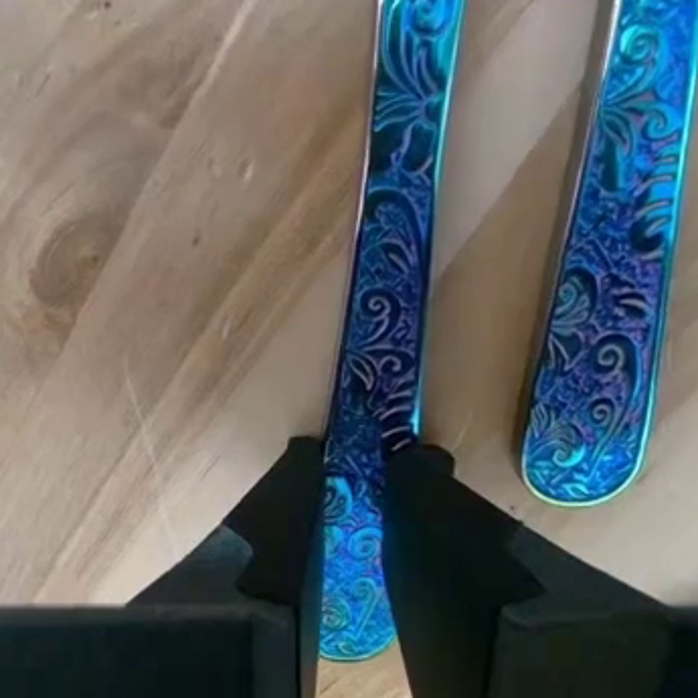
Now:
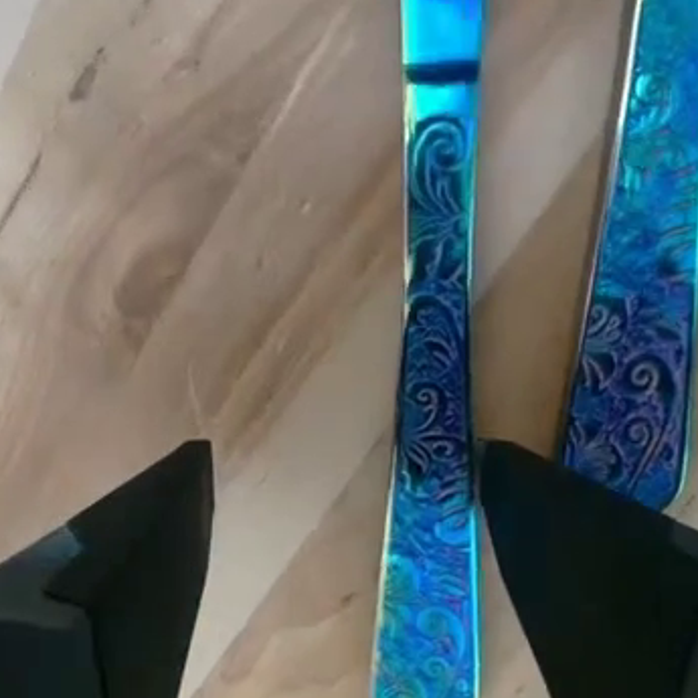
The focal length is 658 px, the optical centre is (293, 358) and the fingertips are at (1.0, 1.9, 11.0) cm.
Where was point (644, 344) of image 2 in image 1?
[612, 324]
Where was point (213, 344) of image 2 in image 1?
[149, 331]
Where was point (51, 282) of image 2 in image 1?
out of view
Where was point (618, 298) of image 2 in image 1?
[588, 276]
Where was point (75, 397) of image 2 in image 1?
out of view
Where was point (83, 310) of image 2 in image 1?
out of view
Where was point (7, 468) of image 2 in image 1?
out of view
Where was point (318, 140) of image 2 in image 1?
[258, 96]
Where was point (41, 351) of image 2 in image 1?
out of view
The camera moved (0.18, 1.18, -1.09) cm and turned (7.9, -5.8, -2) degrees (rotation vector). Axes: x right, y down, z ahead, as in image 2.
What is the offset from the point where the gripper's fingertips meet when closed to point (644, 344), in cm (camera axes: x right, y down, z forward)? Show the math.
Same point in image 1: (612, 324)
Lens distortion: small
With the camera's turn undone = (612, 324) rotated by (-7.9, 5.8, 2) degrees = (700, 429)
Shift in y = 429 − 344 = 85 px
Pixels from centre = 429 − 358 = 71 px
Depth = (focal length × move down − pixels from centre × move ahead) ÷ shift = (658 × 1.18 − 71 × (-1.09)) ÷ 85 = (776.44 − (-77.39)) ÷ 85 = 853.83 ÷ 85 = 10.0 cm
Right of the camera = (x − centre x) × depth ÷ focal length = (644 − 293) × 10.0 ÷ 658 = 5.3 cm
Down from the camera = (y − centre y) × depth ÷ focal length = (344 − 358) × 10.0 ÷ 658 = -0.2 cm
From the fingertips = (right, down, depth) − fingertips = (5.3, -0.2, 10.0) − (1.0, 1.9, 11.0) = (4.3, -2.1, -1.0) cm
Would closing now pinch that exact spot? no
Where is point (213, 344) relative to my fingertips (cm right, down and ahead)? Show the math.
Same point in image 1: (149, 331)
Lens distortion: small
With the camera's turn undone = (149, 331) rotated by (-7.9, 5.8, 2) degrees = (217, 418)
Shift in y = 418 − 344 = 74 px
Pixels from centre = 418 − 358 = 60 px
Depth = (focal length × move down − pixels from centre × move ahead) ÷ shift = (658 × 1.18 − 60 × (-1.09)) ÷ 74 = (776.44 − (-65.4)) ÷ 74 = 841.84 ÷ 74 = 11.4 cm
Right of the camera = (x − centre x) × depth ÷ focal length = (213 − 293) × 11.4 ÷ 658 = -1.4 cm
Down from the camera = (y − centre y) × depth ÷ focal length = (344 − 358) × 11.4 ÷ 658 = -0.2 cm
From the fingertips = (right, down, depth) − fingertips = (-1.4, -0.2, 11.4) − (1.0, 1.9, 11.0) = (-2.4, -2.1, 0.4) cm
Would closing now pinch that exact spot? no
